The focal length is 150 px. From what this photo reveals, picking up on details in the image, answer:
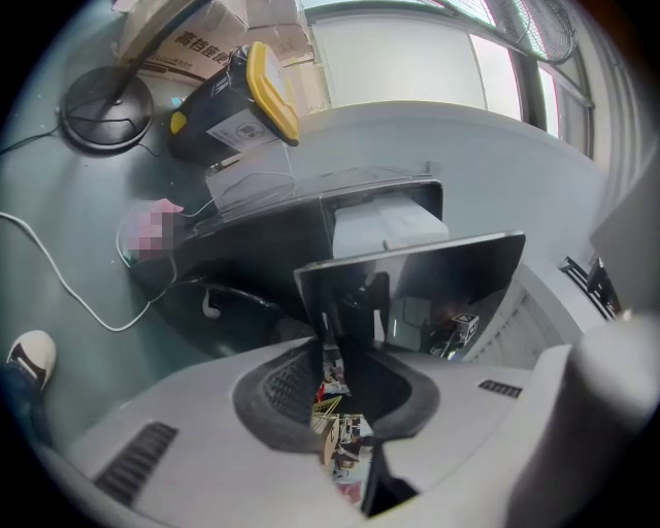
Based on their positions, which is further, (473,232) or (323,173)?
(473,232)

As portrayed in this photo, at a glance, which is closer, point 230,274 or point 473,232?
point 230,274

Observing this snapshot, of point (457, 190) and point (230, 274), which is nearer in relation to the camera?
point (230, 274)

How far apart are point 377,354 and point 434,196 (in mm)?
170

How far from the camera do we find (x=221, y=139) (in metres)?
0.49

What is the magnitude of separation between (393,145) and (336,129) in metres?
0.31

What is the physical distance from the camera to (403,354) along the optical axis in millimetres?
72

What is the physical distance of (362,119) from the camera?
613 millimetres

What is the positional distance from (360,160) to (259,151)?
50.7 centimetres

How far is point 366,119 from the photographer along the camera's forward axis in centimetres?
61.1

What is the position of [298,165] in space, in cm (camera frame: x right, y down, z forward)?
(-17.6, -52.9, 75.7)

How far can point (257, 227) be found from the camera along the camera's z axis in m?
0.17

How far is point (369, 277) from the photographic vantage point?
9.4 cm

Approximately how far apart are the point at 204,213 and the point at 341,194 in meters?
0.90

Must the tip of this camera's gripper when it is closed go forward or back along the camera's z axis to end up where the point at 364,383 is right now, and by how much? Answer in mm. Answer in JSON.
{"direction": "back", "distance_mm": 26}

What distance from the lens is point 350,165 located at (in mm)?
748

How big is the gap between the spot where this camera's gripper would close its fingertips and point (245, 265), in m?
0.17

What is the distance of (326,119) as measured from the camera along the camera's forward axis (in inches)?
24.52

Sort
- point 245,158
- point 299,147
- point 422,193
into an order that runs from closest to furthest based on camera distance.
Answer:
point 422,193, point 245,158, point 299,147

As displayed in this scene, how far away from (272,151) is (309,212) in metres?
0.65

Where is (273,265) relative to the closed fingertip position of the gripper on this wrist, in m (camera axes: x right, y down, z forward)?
(-0.084, -0.049, 0.089)

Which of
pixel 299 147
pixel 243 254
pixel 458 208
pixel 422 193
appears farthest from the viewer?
pixel 458 208

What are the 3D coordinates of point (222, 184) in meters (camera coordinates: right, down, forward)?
(-0.575, -0.416, 0.674)

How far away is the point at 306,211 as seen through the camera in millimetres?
163

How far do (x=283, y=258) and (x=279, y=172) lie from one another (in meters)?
0.61

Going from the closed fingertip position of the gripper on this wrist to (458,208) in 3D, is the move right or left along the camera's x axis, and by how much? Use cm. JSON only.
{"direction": "right", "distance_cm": 81.2}

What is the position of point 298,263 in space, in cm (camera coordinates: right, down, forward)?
(-4.1, 0.1, 19.3)
